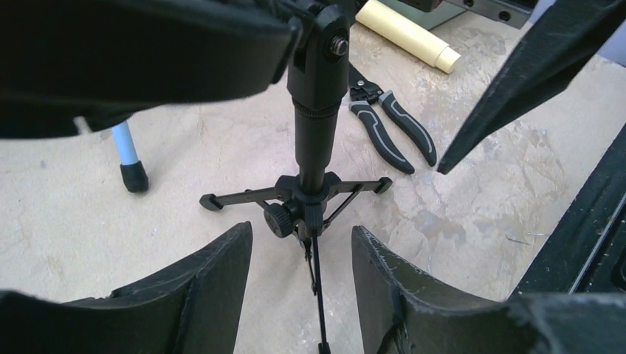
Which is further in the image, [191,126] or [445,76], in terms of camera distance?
[445,76]

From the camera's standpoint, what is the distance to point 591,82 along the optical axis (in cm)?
41.4

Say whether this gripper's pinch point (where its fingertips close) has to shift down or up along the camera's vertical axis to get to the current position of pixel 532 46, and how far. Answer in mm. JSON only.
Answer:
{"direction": "up", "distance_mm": 72}

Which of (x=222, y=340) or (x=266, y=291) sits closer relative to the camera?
(x=222, y=340)

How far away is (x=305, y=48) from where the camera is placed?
10.8cm

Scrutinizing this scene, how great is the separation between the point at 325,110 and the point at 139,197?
231 millimetres

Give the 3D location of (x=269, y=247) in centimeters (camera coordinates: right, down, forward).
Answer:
(-4.0, 5.8, 26.7)

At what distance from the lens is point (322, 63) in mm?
111

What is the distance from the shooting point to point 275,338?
23.0cm

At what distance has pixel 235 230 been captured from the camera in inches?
5.14

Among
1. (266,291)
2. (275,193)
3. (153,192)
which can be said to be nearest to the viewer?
(275,193)

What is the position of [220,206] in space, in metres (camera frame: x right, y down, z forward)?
(-0.083, 0.025, 0.275)

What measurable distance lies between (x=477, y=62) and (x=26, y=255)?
52.5cm

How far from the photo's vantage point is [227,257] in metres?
0.10

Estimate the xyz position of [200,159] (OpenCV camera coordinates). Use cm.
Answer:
(-11.4, -1.8, 31.2)

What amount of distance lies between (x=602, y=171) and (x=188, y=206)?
1.385 feet

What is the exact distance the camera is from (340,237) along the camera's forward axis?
27.5cm

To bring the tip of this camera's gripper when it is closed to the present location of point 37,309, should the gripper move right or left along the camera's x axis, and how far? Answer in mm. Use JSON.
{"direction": "left", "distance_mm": 26}

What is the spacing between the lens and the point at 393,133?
0.34 metres

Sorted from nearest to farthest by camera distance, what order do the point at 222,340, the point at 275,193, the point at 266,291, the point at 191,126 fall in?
the point at 222,340
the point at 275,193
the point at 266,291
the point at 191,126

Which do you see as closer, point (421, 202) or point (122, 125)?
point (122, 125)

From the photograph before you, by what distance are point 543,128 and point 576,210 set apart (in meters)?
0.11

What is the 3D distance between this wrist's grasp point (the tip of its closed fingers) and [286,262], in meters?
0.12

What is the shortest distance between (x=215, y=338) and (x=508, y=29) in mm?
566

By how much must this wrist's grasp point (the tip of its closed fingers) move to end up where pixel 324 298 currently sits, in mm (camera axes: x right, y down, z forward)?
(13, 69, 99)

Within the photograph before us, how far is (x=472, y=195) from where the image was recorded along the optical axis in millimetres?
307

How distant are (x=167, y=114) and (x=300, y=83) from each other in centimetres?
27.4
